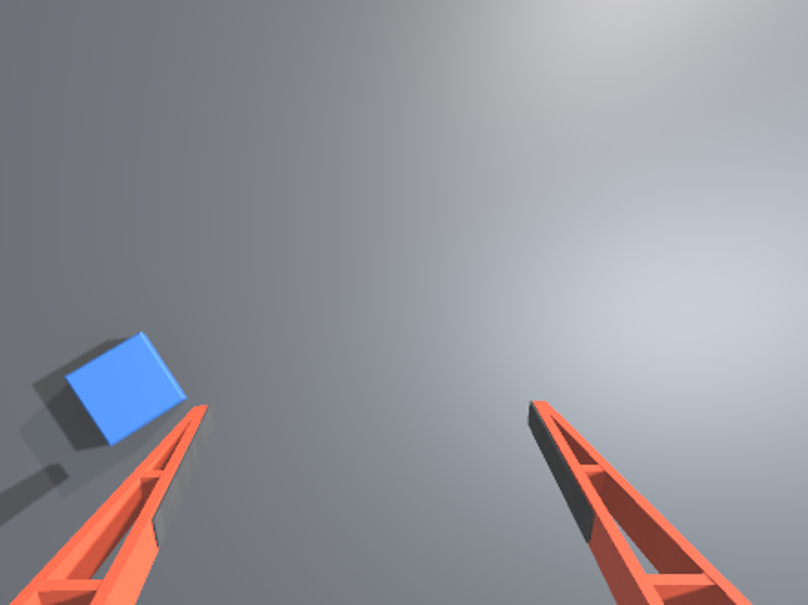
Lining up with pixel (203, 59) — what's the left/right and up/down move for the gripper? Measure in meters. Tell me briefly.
0.081 m left and 0.090 m up, roughly.
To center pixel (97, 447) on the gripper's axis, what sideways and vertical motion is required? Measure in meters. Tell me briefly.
Go 0.118 m left and 0.069 m down.
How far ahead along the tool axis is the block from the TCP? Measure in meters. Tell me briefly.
About 0.086 m, forward only.
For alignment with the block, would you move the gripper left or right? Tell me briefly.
Left for the block.
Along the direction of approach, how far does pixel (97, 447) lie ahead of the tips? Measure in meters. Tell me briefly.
0.085 m ahead.
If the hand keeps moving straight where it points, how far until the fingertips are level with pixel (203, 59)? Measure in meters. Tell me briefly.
Something like 0.186 m.
